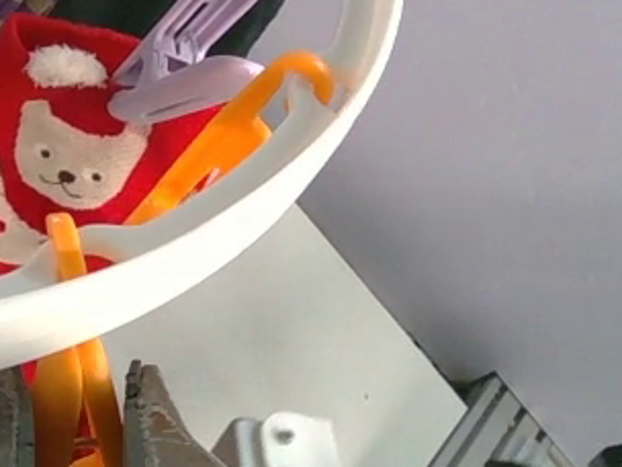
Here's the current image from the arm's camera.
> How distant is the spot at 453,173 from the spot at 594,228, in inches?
5.1 in
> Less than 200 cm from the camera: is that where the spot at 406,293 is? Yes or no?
Yes
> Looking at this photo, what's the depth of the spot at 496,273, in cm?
91.9 cm
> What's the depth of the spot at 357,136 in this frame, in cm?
91.7 cm
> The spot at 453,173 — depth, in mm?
889 mm
